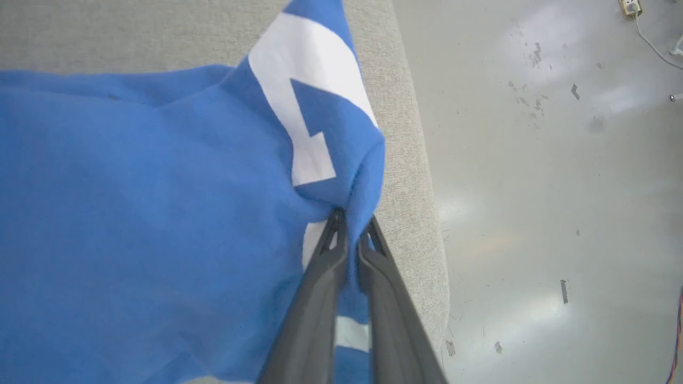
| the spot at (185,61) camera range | 161 millimeters. |
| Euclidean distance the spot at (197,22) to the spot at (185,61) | 29 millimeters. |
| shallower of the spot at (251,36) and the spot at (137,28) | The spot at (137,28). |
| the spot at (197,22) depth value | 167 millimeters. |
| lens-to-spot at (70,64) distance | 136 millimeters. |
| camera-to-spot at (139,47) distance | 151 millimeters. |
